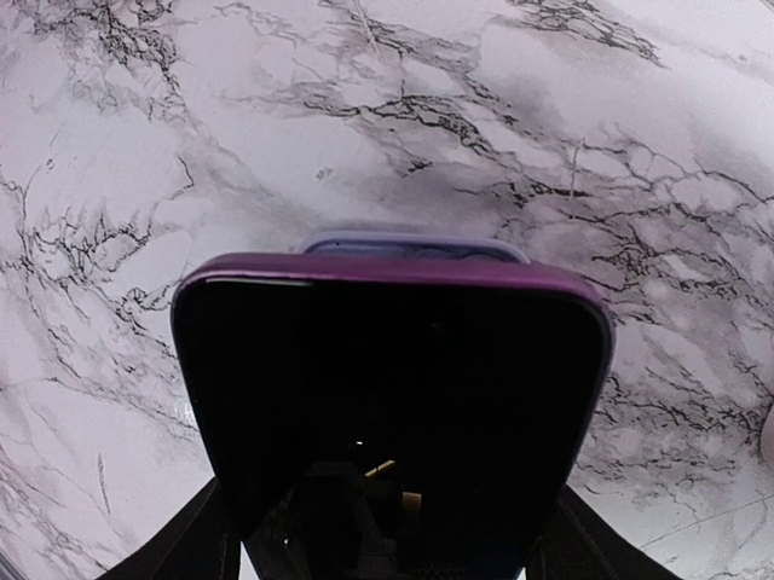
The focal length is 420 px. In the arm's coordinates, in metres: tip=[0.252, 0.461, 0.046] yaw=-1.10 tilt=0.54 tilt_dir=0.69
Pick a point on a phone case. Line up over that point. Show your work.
Phone case: at (411, 245)
Going straight down, the gripper lands at: (381, 498)
Error right in the picture ≈ 0.007 m
Error up in the picture ≈ 0.066 m
Picture right, in the arm's axes = (cos(yaw), sin(yaw)) = (cos(-1.10), sin(-1.10)) = (0.454, -0.891)
Picture up, in the arm's axes = (-sin(yaw), cos(yaw)) = (0.891, 0.454)
Move = error right × picture right + error up × picture up = 0.007 × (0.454, -0.891) + 0.066 × (0.891, 0.454) = (0.062, 0.024) m
Target = tip + move = (0.252, 0.461) + (0.062, 0.024) = (0.314, 0.485) m
Distance to move = √(0.062² + 0.024²) = 0.066 m
Lined up before moving (within 0.02 m)? 0.066 ≥ 0.02, so no
